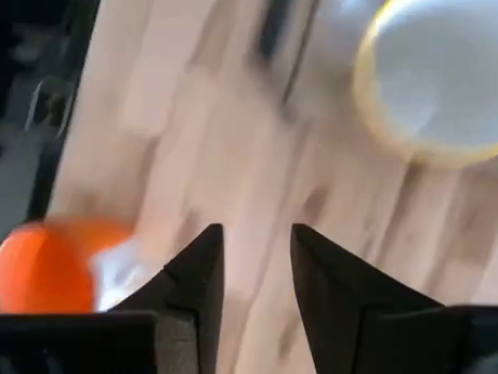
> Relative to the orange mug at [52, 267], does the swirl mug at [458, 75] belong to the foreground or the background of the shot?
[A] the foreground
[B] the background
A
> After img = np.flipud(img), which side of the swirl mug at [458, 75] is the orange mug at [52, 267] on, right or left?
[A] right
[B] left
B
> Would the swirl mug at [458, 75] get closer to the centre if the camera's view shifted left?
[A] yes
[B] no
B
